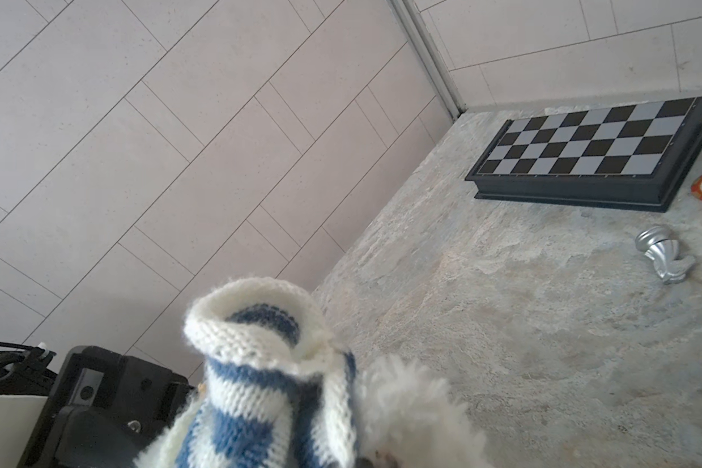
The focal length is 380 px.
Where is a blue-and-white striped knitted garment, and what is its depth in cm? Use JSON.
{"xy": [272, 424], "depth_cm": 9.5}
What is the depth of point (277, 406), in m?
0.096
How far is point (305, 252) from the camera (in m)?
0.796
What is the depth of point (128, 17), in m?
0.585
